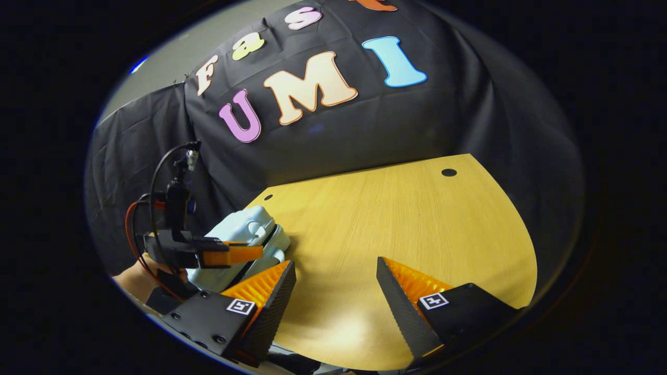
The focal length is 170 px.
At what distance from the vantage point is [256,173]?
888 millimetres

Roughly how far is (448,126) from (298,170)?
747 mm

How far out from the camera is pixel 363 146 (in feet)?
2.244

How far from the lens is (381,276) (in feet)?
0.415

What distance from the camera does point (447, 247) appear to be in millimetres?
287

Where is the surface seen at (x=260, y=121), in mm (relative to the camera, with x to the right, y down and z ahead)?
(-355, -394, 699)

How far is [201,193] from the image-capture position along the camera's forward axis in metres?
0.862

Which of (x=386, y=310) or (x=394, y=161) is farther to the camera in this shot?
(x=394, y=161)

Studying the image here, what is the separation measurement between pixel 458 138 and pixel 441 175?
252 mm

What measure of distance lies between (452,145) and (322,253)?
707 mm

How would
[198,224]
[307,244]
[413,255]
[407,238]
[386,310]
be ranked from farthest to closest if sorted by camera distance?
[198,224]
[307,244]
[407,238]
[413,255]
[386,310]

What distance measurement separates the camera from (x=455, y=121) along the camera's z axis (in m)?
0.514

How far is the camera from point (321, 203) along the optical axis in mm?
619

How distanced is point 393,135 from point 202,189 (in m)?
1.172

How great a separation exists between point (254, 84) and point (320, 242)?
85.2 centimetres

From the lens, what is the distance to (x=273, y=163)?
818mm

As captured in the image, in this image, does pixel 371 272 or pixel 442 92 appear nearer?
pixel 371 272

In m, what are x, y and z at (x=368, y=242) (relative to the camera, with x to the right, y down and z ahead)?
(0.087, 0.142, 0.392)

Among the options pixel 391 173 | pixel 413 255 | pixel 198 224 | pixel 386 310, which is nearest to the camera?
pixel 386 310

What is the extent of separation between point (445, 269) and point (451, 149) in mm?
594

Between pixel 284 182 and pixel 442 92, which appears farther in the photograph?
pixel 284 182

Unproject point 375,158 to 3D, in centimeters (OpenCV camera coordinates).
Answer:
(18.7, -16.7, 70.1)

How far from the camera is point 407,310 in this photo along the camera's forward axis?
0.064m
